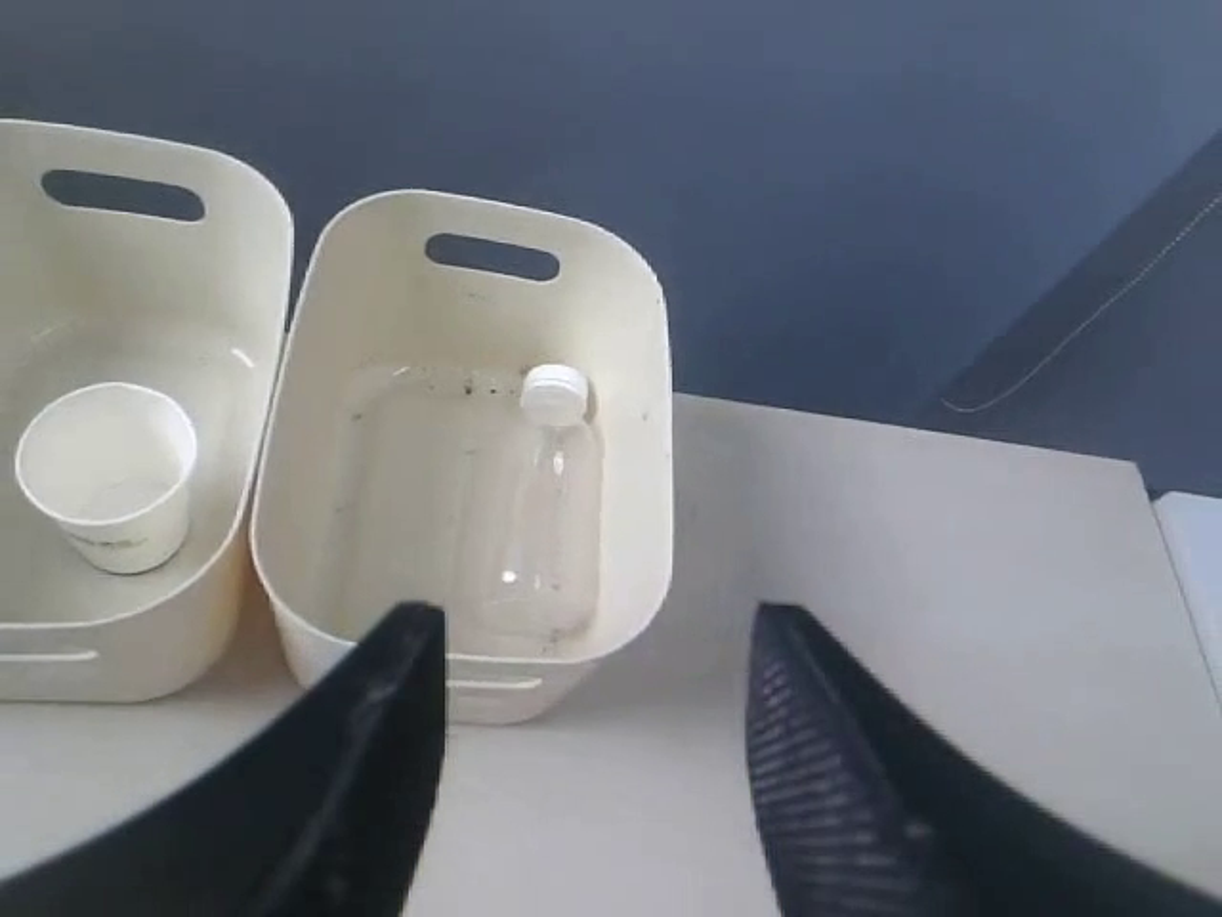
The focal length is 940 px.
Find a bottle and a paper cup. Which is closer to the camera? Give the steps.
Bottle: pixel (527, 543), depth ≈ 55.2 cm
Paper cup: pixel (107, 453), depth ≈ 49.3 cm
Compare the depths: 49.3 < 55.2
Answer: paper cup
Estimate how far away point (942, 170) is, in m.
0.841
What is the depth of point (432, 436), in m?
0.575
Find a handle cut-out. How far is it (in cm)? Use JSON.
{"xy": [73, 190], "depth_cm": 50.0}
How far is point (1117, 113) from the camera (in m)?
0.789
